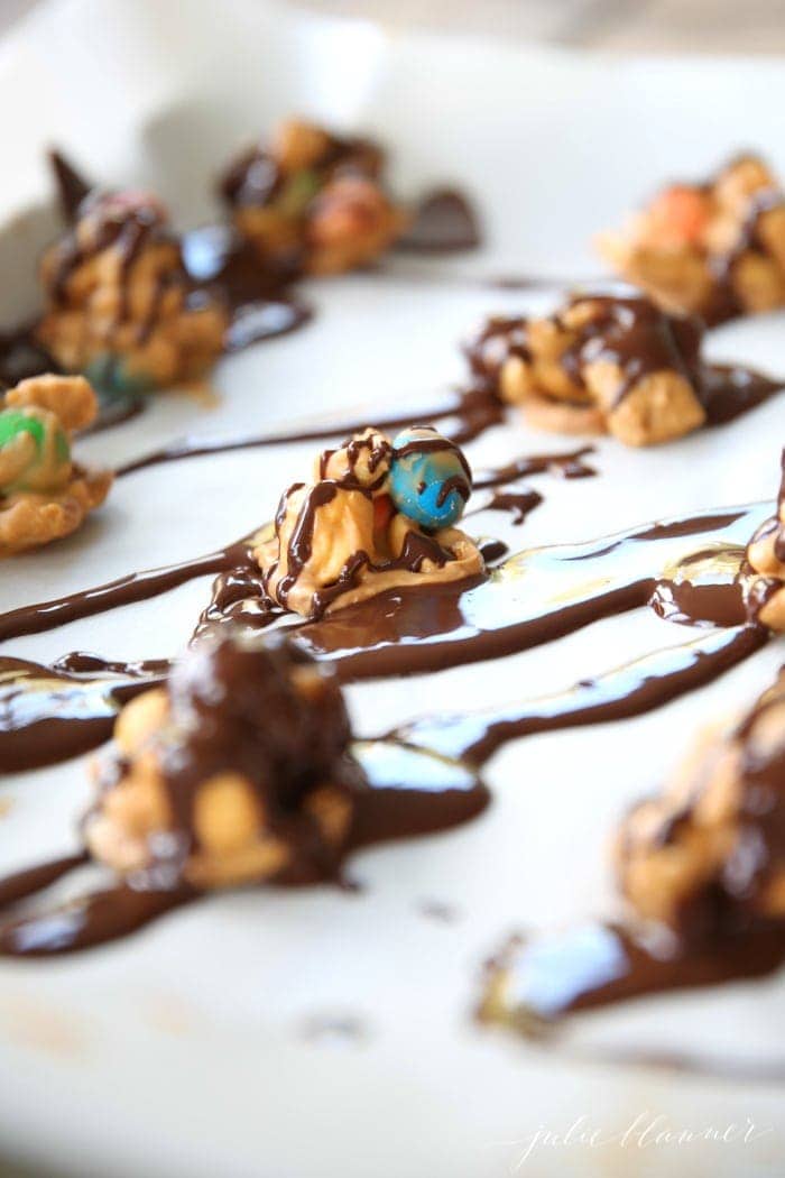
The range from the camera to the spot at pixel (x=414, y=657) is 29.2 cm.
The vector from the blue candy at (x=428, y=478) to the spot at pixel (x=66, y=627) has a length of 5.3 cm.
Looking through the camera, the spot at pixel (x=66, y=627) is about 30.7 cm away.
The image puts the blue candy at (x=428, y=478) at a depth of 30.5 cm.
The spot at pixel (x=293, y=573) is at a depth of 30.3 cm.
